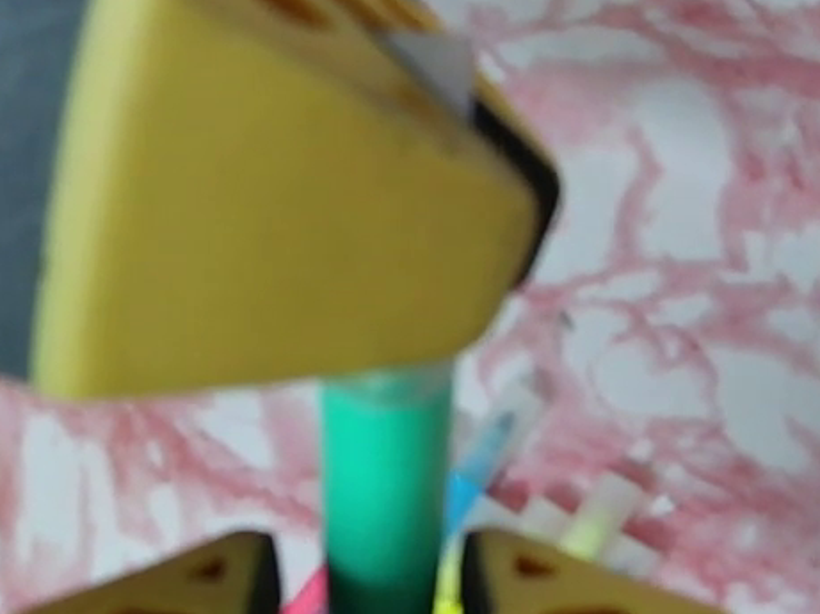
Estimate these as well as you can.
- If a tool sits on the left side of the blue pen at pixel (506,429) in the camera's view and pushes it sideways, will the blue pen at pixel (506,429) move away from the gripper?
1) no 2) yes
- 2)
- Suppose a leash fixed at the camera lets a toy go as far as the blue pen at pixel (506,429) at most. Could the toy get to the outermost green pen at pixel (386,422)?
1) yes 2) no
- 1)
